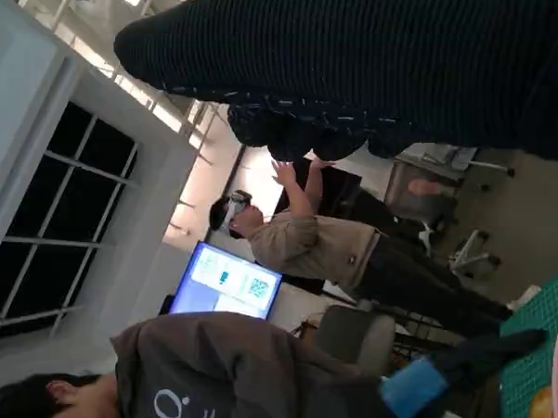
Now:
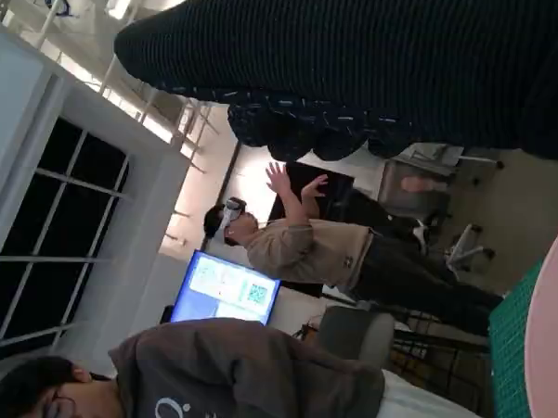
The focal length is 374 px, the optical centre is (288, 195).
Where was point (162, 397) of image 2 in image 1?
[162, 388]
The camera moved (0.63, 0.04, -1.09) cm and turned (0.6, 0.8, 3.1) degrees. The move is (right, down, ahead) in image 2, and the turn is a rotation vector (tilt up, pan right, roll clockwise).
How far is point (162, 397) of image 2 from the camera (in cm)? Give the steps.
Match in image 1: (162, 388)
Lens distortion: small
With the camera's turn undone = (162, 388) rotated by (-0.6, -0.8, -3.1) degrees = (166, 401)
Parallax in x = 166 - 162 = 4 px, too small to triangulate
Estimated depth ~ 66.5 cm
